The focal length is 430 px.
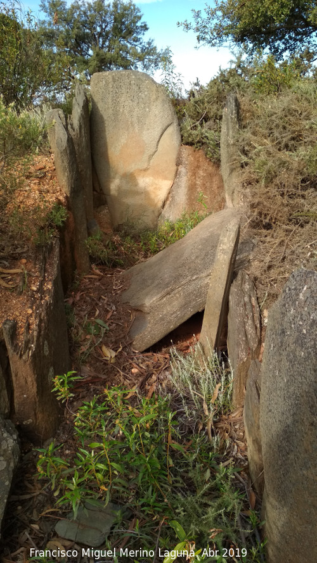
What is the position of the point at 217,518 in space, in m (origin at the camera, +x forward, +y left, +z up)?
(2.93, -0.40, -1.61)

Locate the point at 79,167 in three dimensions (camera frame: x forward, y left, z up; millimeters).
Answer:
(5711, 1042, 1506)

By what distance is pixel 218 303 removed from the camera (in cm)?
432

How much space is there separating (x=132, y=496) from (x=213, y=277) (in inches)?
86.4

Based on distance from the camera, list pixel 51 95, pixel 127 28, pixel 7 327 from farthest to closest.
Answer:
pixel 127 28, pixel 51 95, pixel 7 327

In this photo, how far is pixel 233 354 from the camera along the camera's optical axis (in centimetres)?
413

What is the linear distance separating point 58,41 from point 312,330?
9614 millimetres

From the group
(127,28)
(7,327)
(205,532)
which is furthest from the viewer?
(127,28)

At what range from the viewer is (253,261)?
4.61 meters

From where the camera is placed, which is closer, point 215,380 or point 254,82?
point 215,380

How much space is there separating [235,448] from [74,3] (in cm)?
2043

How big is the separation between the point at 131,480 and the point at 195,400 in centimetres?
112

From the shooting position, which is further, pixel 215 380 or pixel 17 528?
pixel 215 380

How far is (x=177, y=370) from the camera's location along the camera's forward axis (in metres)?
4.37

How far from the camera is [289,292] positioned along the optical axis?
7.73ft

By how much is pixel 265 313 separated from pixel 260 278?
0.39 m

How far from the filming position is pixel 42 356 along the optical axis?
371 cm

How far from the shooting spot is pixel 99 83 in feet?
20.6

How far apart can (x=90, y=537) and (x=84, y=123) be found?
4.77 m

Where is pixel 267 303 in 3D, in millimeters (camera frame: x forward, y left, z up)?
(4395, -1111, -225)

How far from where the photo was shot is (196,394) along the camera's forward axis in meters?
4.04

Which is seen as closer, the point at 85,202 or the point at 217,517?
the point at 217,517

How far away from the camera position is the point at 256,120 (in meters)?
5.23
